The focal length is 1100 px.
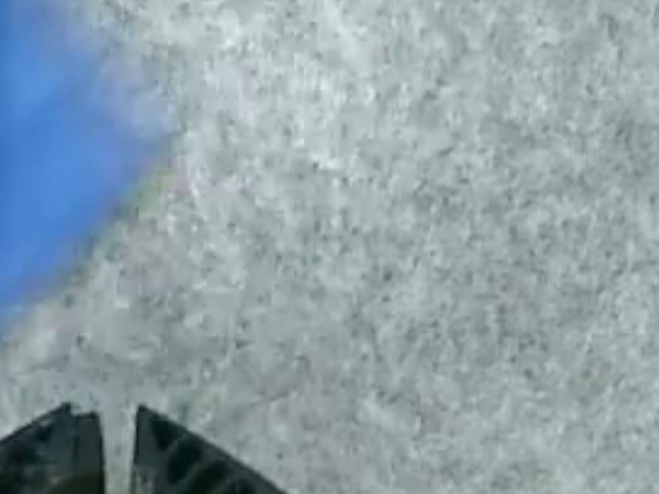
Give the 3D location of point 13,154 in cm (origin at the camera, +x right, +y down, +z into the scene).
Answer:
(-3.9, -1.2, 13.3)

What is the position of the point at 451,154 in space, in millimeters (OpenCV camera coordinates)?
(16, -12, 152)

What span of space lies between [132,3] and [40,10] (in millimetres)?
12

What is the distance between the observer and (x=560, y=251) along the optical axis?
0.156m

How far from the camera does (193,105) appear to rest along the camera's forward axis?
0.464ft

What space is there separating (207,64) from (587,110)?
5.3 centimetres

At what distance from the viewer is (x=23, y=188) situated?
5.26 inches

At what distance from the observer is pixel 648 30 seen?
16.2 cm

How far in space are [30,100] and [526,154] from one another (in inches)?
2.63

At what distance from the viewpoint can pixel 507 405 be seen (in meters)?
0.153

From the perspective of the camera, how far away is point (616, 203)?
159 mm

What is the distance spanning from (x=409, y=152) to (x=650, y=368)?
4.5 cm

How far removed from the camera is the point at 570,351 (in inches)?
6.14

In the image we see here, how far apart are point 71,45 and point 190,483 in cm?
5.7

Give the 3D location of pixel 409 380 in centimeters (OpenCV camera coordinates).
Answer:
(1.0, 1.8, 14.8)

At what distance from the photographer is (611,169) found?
0.159 metres

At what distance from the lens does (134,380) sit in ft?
0.448
